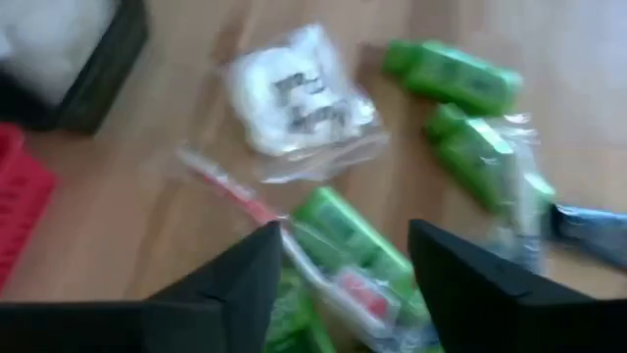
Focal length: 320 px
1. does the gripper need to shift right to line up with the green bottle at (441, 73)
Yep.
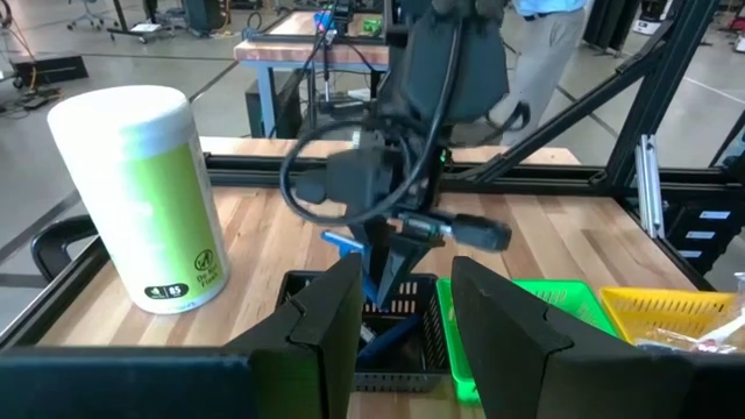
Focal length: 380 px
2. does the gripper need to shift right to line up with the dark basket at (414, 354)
Yep.
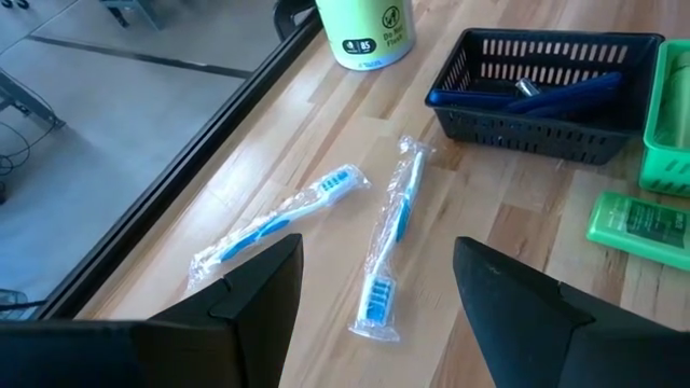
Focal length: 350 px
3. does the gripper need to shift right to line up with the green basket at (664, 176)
Yep.
